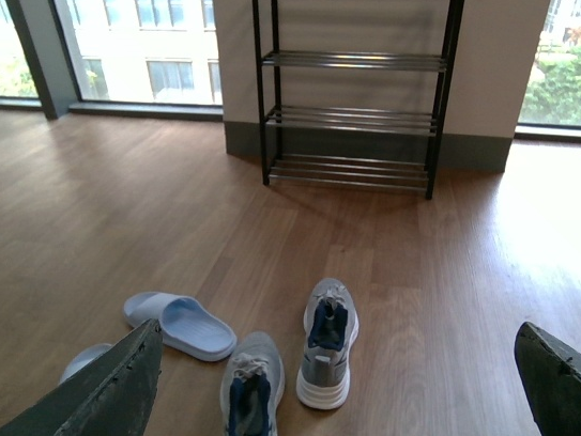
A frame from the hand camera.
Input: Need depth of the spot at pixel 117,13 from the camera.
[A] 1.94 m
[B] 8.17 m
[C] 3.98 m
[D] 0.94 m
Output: [A] 1.94 m
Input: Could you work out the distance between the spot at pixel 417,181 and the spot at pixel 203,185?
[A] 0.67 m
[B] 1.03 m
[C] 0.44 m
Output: [A] 0.67 m
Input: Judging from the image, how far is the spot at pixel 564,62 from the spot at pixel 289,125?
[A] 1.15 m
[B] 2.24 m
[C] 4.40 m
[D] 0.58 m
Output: [A] 1.15 m
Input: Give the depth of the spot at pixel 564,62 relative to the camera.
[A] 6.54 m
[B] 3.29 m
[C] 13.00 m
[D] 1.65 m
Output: [D] 1.65 m
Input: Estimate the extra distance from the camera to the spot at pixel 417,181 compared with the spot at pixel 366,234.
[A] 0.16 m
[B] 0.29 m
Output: [B] 0.29 m
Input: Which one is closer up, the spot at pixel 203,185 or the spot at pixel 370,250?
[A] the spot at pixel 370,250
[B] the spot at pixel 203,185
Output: [A] the spot at pixel 370,250
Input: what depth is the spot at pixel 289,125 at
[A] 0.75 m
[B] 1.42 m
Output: [B] 1.42 m
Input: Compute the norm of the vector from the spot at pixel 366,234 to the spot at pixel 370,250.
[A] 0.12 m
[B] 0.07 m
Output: [B] 0.07 m
